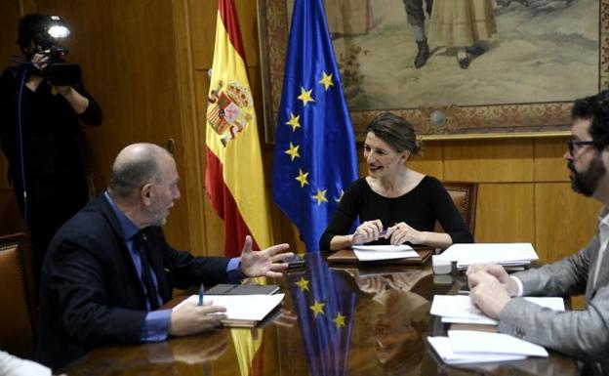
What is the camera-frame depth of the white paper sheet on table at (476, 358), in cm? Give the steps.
Opposite edges: (427, 337), (522, 359)
Real size parallel to the image plane ≈ 21.2 cm
Size in pixels = sqrt((522 - 427)^2 + (359 - 337)^2) = 98 px
Focal length ≈ 620 px
Depth = focal length * real size / size in pixels = 620 * 21.2 / 98 = 134.1 cm
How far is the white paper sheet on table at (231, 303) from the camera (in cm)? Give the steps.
Opposite edges: (174, 307), (279, 305)
Real size parallel to the image plane ≈ 30.7 cm
Size in pixels = sqrt((279 - 174)^2 + (307 - 305)^2) = 105 px
Depth = focal length * real size / size in pixels = 620 * 30.7 / 105 = 181.3 cm
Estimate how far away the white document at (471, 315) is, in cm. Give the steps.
Opposite edges: (431, 306), (564, 310)
Real size parallel to the image plane ≈ 36.0 cm
Size in pixels = sqrt((564 - 431)^2 + (310 - 306)^2) = 133 px
Depth = focal length * real size / size in pixels = 620 * 36.0 / 133 = 167.8 cm
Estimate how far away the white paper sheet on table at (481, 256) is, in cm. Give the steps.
Opposite edges: (437, 255), (537, 253)
Real size parallel to the image plane ≈ 35.8 cm
Size in pixels = sqrt((537 - 437)^2 + (255 - 253)^2) = 100 px
Depth = focal length * real size / size in pixels = 620 * 35.8 / 100 = 222.0 cm
